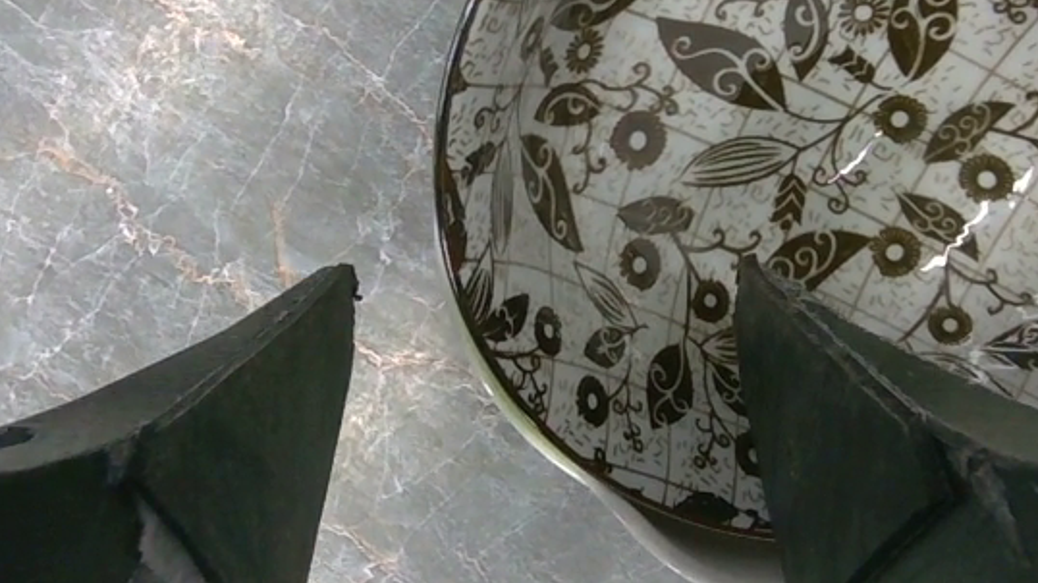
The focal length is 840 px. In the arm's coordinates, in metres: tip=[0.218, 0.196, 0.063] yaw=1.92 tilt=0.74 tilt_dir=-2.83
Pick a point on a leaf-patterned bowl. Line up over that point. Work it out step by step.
Leaf-patterned bowl: pixel (905, 31)
Spot straight below the gripper: (542, 281)
Gap right in the image ≈ 0.063 m
Gap up in the image ≈ 0.044 m
Image right, in the arm's axes = (cos(yaw), sin(yaw)) = (cos(1.92), sin(1.92)) = (-0.342, 0.940)
Image up, in the arm's axes = (-sin(yaw), cos(yaw)) = (-0.940, -0.342)
Move = gap right × image right + gap up × image up = 0.063 × (-0.342, 0.940) + 0.044 × (-0.940, -0.342) = (-0.063, 0.044) m
New position = tip + move = (0.218, 0.196) + (-0.063, 0.044) = (0.155, 0.240) m
Distance to move = √((-0.063)² + 0.044²) = 0.077 m
Lined up to begin with (within 0.02 m)? 0.077 ≥ 0.02, so no
